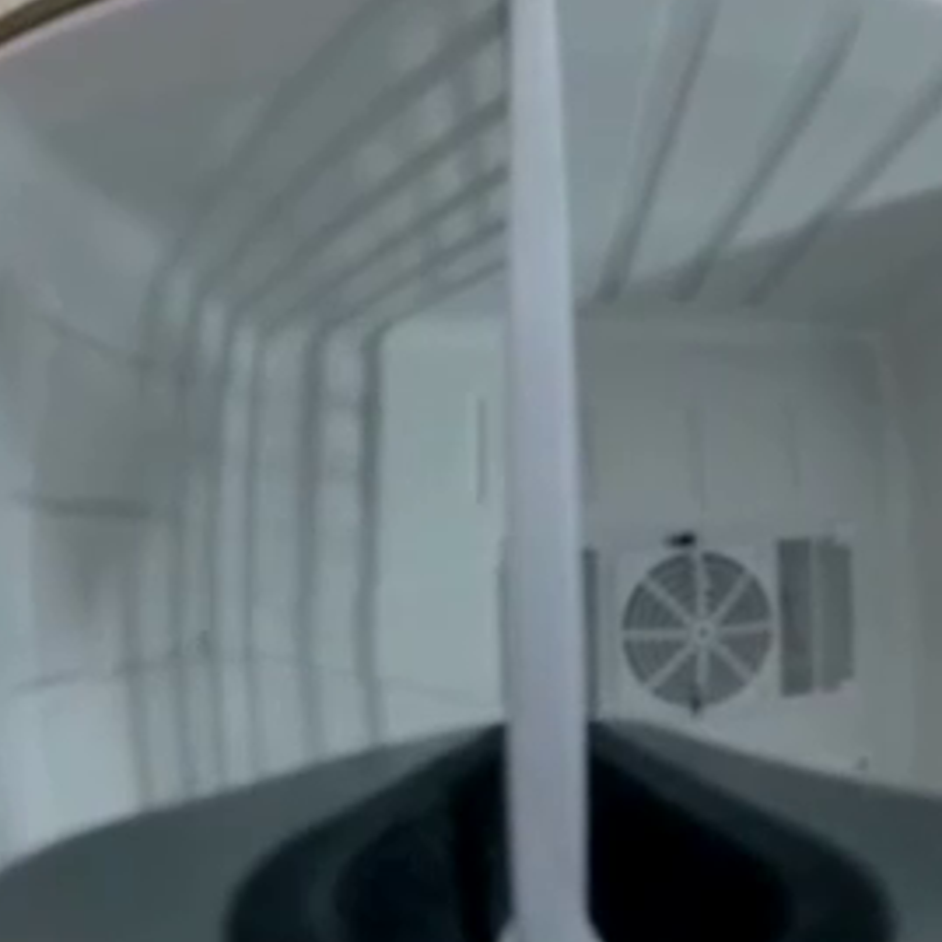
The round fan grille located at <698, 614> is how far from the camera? 26.3 centimeters or so.
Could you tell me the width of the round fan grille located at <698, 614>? Probably around 8.1 centimeters.
